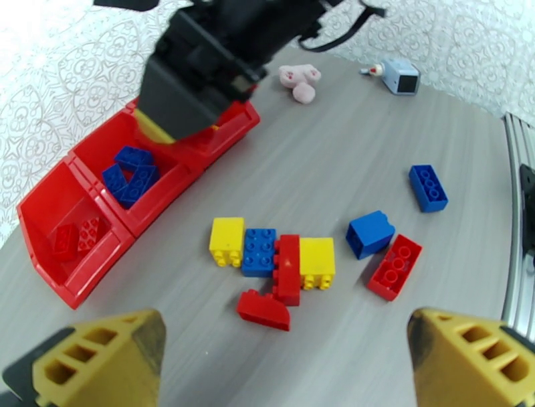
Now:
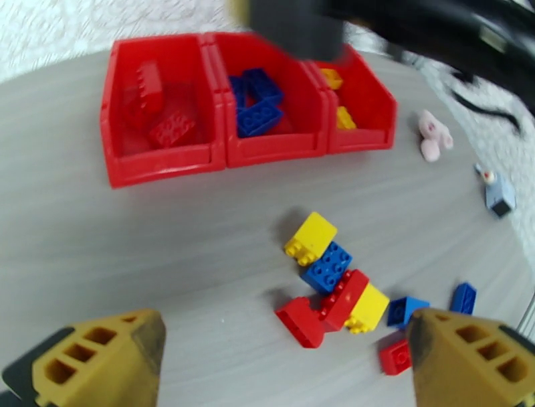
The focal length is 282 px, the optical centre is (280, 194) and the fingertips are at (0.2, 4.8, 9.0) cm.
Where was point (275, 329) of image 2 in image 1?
[253, 331]
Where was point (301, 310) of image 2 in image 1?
[255, 302]
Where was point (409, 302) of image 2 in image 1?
[356, 225]
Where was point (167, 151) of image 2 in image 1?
[89, 255]
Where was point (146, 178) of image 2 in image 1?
[90, 284]
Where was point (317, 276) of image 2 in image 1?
[252, 265]
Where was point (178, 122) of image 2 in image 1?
[88, 226]
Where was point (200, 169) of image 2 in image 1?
[119, 250]
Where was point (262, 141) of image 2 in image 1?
[144, 199]
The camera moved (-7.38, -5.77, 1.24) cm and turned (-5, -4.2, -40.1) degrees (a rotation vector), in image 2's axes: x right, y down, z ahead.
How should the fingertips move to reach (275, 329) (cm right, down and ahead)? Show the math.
In image 1: (253, 331)
Lens distortion: too large to triangulate
Depth ≈ 24.0 cm
Right of the camera ≈ -0.4 cm
Down from the camera ≈ 12.6 cm
Offset = (right, down, depth) - fingertips = (-0.4, 12.6, 24.0) - (0.2, 4.8, 9.0) = (-0.6, 7.8, 15.0) cm
Between the fingers? no
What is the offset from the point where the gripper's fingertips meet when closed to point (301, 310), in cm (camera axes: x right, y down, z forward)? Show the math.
In image 1: (255, 302)
Lens distortion: too large to triangulate
Depth ≈ 22.7 cm
Right of the camera ≈ 1.9 cm
Down from the camera ≈ 10.0 cm
Offset = (right, down, depth) - fingertips = (1.9, 10.0, 22.7) - (0.2, 4.8, 9.0) = (1.7, 5.2, 13.7) cm
Between the fingers? no
